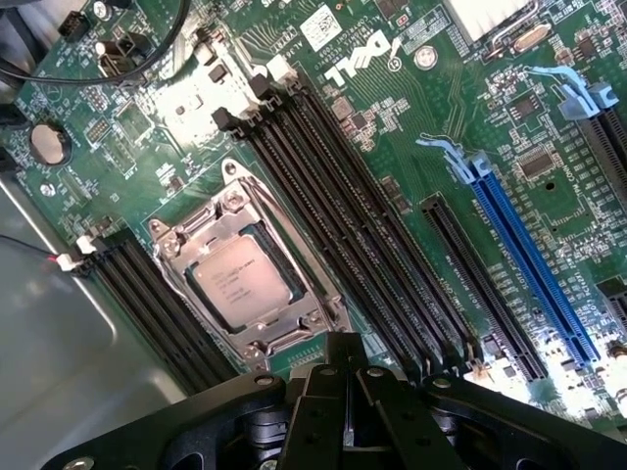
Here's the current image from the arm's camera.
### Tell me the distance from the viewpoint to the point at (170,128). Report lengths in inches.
7.1

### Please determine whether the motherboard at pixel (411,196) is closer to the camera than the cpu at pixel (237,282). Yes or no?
yes

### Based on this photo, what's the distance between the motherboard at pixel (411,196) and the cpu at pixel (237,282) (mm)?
92

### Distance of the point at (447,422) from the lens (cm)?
9.8

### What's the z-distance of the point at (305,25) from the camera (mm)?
150

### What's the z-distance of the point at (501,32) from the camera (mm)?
126

